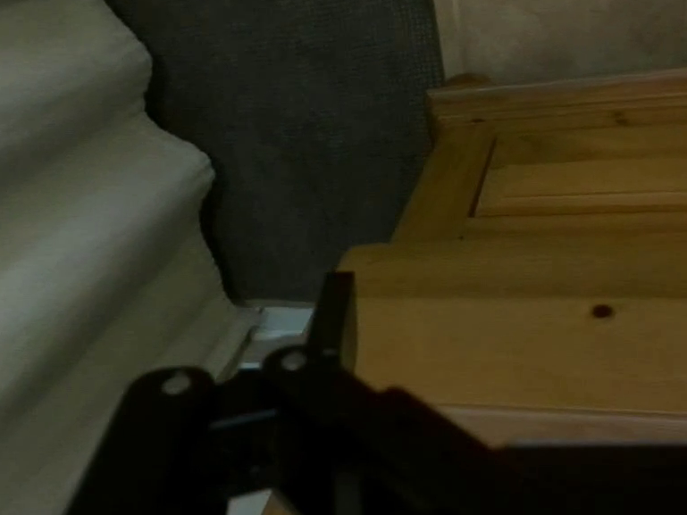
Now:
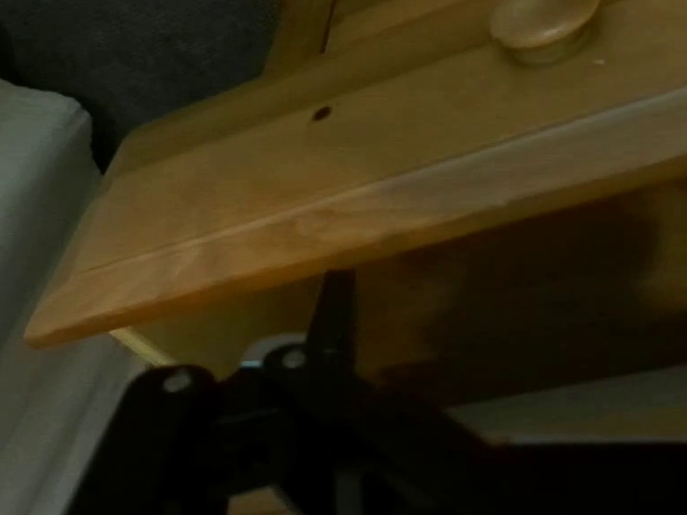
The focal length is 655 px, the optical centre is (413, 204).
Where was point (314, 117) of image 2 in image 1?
[593, 312]
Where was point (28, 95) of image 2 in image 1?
[166, 138]
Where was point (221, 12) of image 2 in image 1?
[368, 115]
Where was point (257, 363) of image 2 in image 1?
on the gripper
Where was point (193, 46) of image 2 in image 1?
[329, 138]
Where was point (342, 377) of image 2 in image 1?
on the gripper
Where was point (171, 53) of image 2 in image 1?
[307, 138]
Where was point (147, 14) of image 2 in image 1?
[300, 99]
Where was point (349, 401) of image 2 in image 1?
on the gripper
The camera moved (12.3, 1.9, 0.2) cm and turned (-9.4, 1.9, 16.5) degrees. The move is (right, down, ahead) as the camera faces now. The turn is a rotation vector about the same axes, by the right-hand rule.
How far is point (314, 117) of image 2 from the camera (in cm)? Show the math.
Same point in image 1: (593, 312)
Lens distortion: small
Corrected for the turn = (593, 312) rotated by (9.4, -1.9, -16.5) degrees = (576, 153)
Shift in x = 576 - 314 = 262 px
Pixels from centre = 576 - 413 = 163 px
Depth = (focal length * move right - pixels from centre * move ahead) / shift = (655 * 12.3 - 163 * 0.2) / 262 = (8056.5 - 32.6) / 262 = 8023.9 / 262 = 30.6 cm
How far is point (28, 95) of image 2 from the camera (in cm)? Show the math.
Same point in image 1: (166, 138)
Lens distortion: small
Corrected for the turn = (166, 138) rotated by (9.4, -1.9, -16.5) degrees = (111, 106)
Shift in x = 111 - 28 = 83 px
Pixels from centre = 111 - 413 = -302 px
Depth = (focal length * move right - pixels from centre * move ahead) / shift = (655 * 12.3 - (-302) * 0.2) / 83 = (8056.5 - (-60.4)) / 83 = 8116.9 / 83 = 97.8 cm
